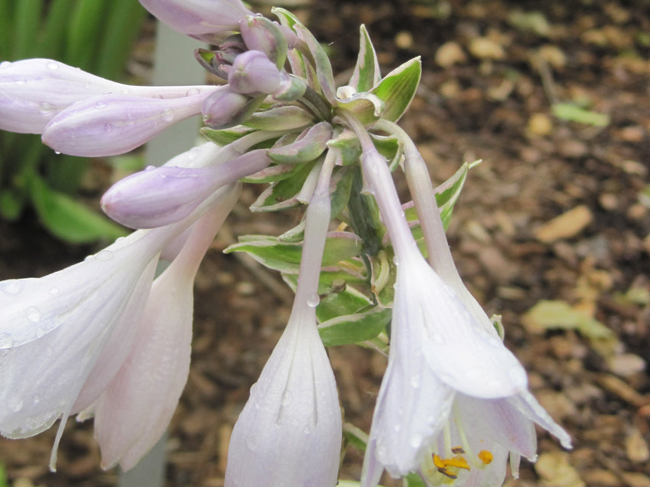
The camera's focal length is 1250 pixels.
Can you tell how far the lavender flower bud located at (118, 122) is from the camera? A rough figure will do.
Answer:
roughly 17 cm
distance from camera to the white flower tube located at (291, 415)? A rough figure will do.
Answer:
roughly 16 cm
